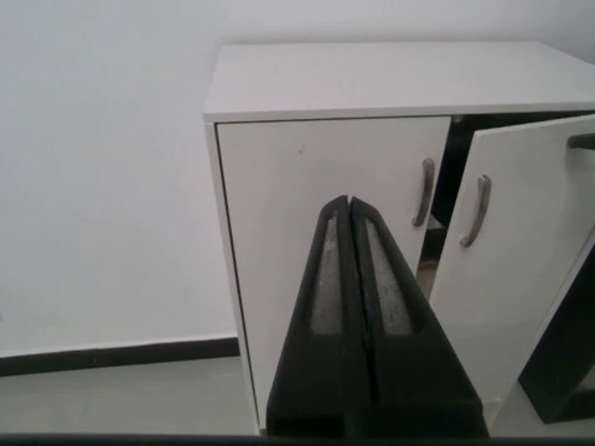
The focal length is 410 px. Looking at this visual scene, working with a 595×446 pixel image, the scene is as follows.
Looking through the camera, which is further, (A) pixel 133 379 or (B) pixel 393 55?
(A) pixel 133 379

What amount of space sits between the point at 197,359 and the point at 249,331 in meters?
0.556

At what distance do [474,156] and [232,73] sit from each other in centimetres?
30.3

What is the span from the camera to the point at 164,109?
0.697 metres

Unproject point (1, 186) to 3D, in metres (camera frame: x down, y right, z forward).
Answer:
(-0.066, -0.531, 0.756)

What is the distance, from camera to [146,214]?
0.814m

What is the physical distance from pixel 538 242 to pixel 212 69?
0.558 metres

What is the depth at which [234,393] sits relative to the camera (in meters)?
1.018

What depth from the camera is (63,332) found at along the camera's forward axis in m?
0.995

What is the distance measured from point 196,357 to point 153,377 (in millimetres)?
115

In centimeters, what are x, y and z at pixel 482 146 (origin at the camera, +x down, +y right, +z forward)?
(-8.3, 20.3, 43.6)

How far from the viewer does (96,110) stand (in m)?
0.692

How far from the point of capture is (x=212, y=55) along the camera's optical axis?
65.2cm

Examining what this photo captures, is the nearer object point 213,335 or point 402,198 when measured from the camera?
point 402,198

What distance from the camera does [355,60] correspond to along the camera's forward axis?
560 millimetres

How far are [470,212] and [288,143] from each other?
0.805ft

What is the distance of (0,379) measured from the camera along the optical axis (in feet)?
3.459

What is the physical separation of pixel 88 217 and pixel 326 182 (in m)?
0.560

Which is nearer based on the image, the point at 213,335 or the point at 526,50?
the point at 526,50

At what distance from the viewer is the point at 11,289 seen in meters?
0.901

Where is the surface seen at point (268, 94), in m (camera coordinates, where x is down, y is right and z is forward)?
(-0.137, -0.030, 0.438)

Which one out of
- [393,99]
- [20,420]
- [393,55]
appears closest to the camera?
[393,99]

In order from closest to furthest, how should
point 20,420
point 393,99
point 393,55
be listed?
point 393,99
point 393,55
point 20,420
